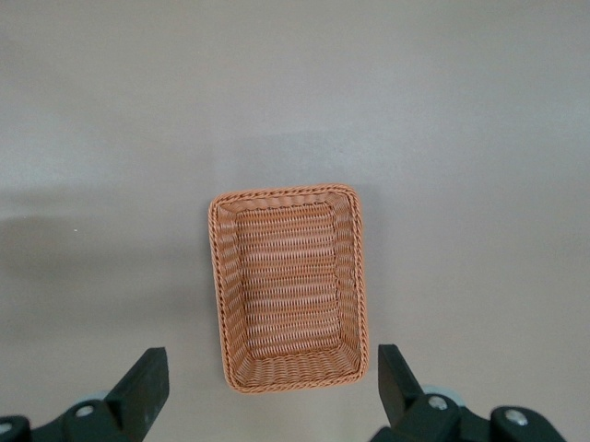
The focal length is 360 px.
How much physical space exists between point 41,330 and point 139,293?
0.620 ft

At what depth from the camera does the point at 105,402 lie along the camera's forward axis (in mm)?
111

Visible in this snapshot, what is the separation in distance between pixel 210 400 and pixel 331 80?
0.615 metres

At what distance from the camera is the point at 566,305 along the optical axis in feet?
2.178

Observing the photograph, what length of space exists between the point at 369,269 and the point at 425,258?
10.5 cm

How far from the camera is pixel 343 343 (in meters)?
0.652

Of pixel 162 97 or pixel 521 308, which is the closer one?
pixel 162 97

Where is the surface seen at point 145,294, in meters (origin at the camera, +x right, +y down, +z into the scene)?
(-0.272, 0.128, 0.635)

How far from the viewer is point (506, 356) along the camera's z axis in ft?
2.197

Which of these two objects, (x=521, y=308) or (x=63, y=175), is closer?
(x=63, y=175)

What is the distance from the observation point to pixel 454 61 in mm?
613

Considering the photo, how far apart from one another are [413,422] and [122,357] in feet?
2.222

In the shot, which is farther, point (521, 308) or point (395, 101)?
point (521, 308)

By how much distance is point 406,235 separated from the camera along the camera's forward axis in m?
0.641

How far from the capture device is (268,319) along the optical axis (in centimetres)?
64.5

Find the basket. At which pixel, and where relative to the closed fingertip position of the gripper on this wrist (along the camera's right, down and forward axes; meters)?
(288, 286), offset (-0.006, 0.056, 0.476)

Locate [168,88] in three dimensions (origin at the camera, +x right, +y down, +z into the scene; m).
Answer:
(-0.219, -0.227, 0.602)

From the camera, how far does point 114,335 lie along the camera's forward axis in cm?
63.9
